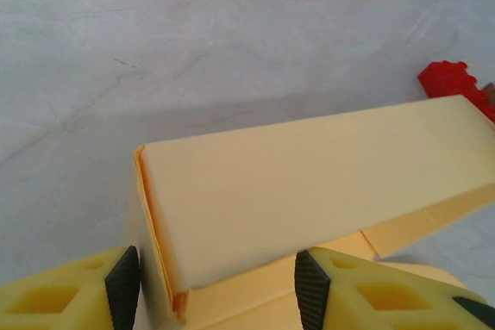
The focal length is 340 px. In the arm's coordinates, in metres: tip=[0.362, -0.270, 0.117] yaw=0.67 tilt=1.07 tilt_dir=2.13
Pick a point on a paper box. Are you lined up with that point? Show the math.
Paper box: pixel (360, 183)
Where the gripper would land, going straight down: (217, 265)
Error right in the image ≈ 0.044 m
Error up in the image ≈ 0.024 m
Image right, in the arm's axes = (cos(yaw), sin(yaw)) = (cos(0.67), sin(0.67)) = (0.784, 0.621)
Image up, in the arm's axes = (-sin(yaw), cos(yaw)) = (-0.621, 0.784)
Move = error right · image right + error up · image up = 0.044 · (0.784, 0.621) + 0.024 · (-0.621, 0.784) = (0.020, 0.046) m
Target = tip + move = (0.362, -0.270) + (0.020, 0.046) = (0.382, -0.224) m
Distance to move = √(0.020² + 0.046²) = 0.050 m
Lined up (within 0.02 m)? 0.050 ≥ 0.02, so no
